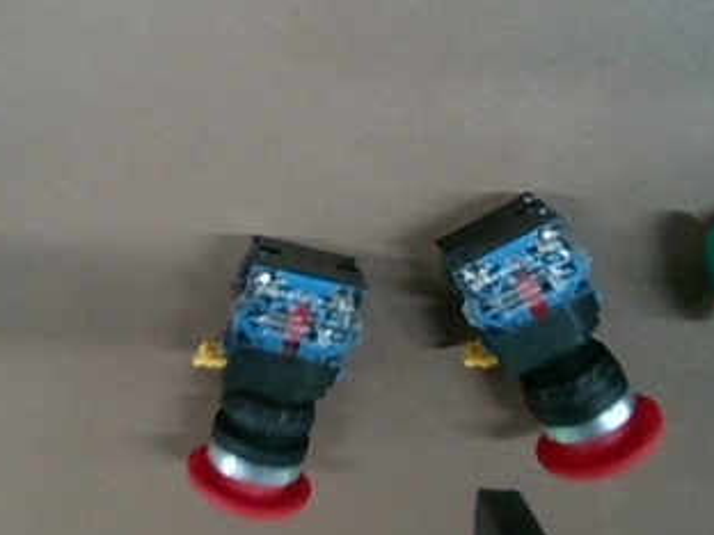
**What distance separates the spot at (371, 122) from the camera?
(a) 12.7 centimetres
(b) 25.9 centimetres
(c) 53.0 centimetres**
b

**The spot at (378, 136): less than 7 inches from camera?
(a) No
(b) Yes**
a

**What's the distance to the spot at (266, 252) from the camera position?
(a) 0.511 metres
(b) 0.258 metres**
b

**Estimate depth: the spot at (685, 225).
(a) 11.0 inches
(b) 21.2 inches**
a

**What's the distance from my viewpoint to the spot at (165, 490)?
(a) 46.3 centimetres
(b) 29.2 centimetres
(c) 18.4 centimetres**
b

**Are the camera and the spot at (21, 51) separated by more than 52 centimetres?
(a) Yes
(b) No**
b

